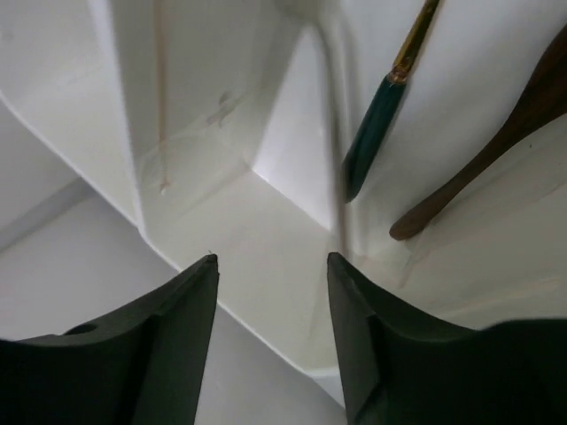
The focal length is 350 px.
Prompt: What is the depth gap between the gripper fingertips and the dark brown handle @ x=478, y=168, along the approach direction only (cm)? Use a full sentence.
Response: The forward distance from the fingertips along the gripper's pointing direction to the dark brown handle @ x=478, y=168 is 3.2 cm.

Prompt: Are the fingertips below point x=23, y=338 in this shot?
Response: No.

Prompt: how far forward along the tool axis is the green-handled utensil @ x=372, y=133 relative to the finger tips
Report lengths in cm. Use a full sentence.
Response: Ignoring sideways offset, the green-handled utensil @ x=372, y=133 is ahead of the fingertips along the gripper's axis by 5.2 cm.

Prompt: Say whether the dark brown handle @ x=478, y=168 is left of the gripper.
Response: no

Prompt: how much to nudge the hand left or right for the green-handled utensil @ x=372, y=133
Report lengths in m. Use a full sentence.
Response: I need to move sideways to line up with the green-handled utensil @ x=372, y=133, and the move is 0.046 m to the right.

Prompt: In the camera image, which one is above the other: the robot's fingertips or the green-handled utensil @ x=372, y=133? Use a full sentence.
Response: The green-handled utensil @ x=372, y=133 appears above the robot's fingertips in the camera image.

